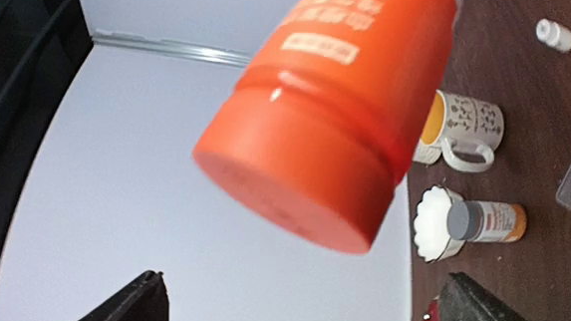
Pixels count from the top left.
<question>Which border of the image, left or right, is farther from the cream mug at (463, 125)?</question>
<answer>Left.</answer>
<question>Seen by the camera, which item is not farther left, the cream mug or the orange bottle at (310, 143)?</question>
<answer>The cream mug.</answer>
